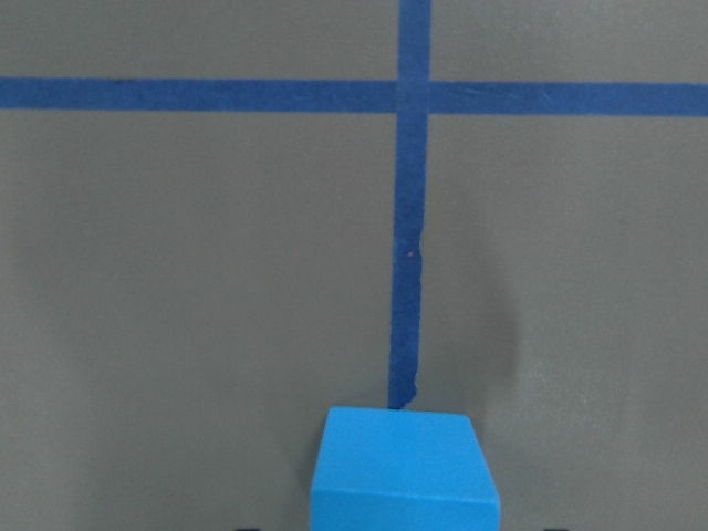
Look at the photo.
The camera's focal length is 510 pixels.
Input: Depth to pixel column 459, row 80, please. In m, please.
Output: 0.162 m
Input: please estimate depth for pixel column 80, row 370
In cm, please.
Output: 18.4 cm
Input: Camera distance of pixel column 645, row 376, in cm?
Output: 17.4 cm
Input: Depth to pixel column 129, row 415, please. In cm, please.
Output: 18.5 cm
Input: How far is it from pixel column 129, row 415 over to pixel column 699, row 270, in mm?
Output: 203 mm
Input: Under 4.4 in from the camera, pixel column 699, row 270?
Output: no
